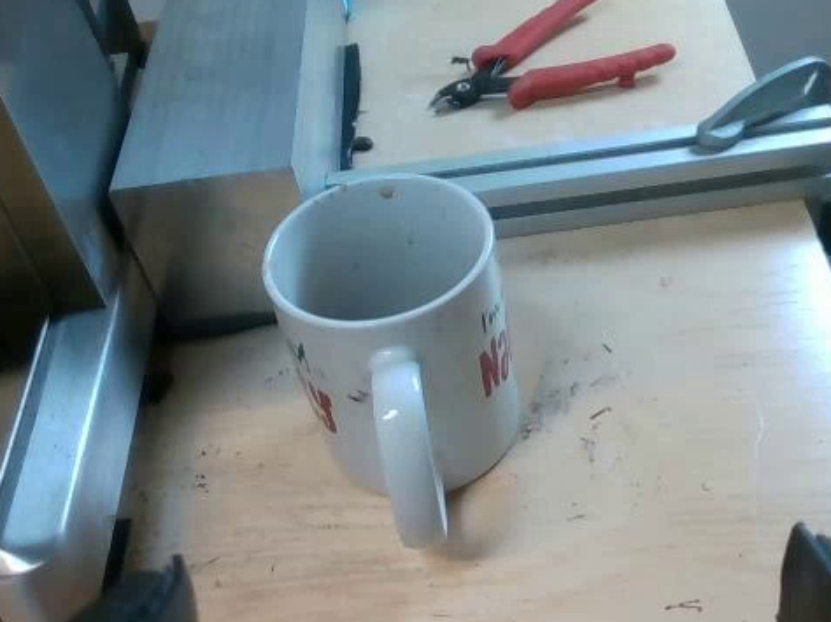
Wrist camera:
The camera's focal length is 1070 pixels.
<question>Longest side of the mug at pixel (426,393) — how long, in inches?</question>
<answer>Best guess, 4.9 in.</answer>
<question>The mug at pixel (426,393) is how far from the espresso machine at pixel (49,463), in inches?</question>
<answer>5.4 in</answer>
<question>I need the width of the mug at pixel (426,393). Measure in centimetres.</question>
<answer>roughly 7.9 cm</answer>
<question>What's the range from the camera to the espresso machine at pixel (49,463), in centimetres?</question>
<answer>I'd say 38.3 cm.</answer>
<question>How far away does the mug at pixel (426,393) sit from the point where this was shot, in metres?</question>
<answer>It's roughly 0.373 m from the lens.</answer>
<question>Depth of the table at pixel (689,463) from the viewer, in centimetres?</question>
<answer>The depth is 41.0 cm.</answer>
